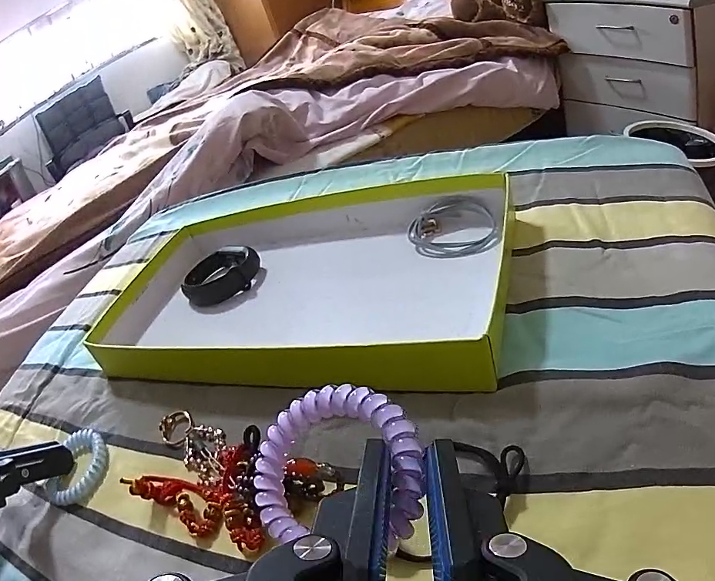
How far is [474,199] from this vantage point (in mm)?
303

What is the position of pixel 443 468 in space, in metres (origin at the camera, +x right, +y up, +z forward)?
(0.019, -0.041, 0.102)

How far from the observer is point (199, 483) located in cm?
21.0

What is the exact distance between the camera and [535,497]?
0.503 feet

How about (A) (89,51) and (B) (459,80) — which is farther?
(A) (89,51)

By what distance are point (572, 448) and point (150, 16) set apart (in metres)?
3.245

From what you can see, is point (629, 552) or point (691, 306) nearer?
point (629, 552)

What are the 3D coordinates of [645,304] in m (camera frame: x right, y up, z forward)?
(0.142, -0.004, 0.205)

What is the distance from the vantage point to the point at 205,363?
0.823ft

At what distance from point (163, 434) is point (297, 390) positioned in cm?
8.5

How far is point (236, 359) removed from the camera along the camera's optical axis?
23.8 centimetres

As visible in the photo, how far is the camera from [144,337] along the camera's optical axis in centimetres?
33.8

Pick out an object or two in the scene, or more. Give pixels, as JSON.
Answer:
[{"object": "purple spiral hair tie", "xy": [330, 459]}]

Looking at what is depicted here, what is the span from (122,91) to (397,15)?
5.893 ft

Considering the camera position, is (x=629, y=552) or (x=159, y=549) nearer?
(x=629, y=552)

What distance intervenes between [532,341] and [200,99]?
212.0 cm

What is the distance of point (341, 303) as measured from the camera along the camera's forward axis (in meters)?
0.285

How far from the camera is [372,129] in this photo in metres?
0.954
